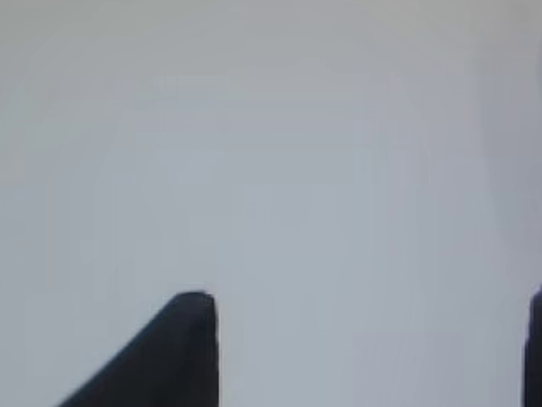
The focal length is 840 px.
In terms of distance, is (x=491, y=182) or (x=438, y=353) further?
(x=491, y=182)

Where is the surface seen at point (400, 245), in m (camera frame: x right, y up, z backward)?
(0.060, -0.020, -0.390)

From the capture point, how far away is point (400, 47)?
45.7cm

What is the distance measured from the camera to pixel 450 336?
0.36 metres

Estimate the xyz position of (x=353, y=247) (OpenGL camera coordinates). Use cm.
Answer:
(3.8, -2.0, -39.4)

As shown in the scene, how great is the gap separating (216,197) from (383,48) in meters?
0.13

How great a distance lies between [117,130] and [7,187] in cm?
6.0

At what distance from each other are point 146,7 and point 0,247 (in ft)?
0.55

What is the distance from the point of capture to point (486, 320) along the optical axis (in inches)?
14.31

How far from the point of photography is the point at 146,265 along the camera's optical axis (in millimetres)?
406

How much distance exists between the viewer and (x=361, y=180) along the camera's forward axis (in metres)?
0.41

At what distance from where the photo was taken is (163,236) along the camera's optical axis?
1.357ft

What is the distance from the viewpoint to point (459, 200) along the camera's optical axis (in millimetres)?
398

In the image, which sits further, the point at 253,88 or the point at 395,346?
the point at 253,88

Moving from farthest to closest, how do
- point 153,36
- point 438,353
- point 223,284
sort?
point 153,36 → point 223,284 → point 438,353

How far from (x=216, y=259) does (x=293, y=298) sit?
0.04m

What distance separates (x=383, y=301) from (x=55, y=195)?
17.6cm

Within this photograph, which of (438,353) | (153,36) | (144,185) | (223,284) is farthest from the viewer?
(153,36)

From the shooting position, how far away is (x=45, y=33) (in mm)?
504

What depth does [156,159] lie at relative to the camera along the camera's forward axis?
1.444 feet

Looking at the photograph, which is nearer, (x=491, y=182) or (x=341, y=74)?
(x=491, y=182)

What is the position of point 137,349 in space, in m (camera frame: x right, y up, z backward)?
(-0.015, -0.017, -0.103)

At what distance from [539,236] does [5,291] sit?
24.8 centimetres
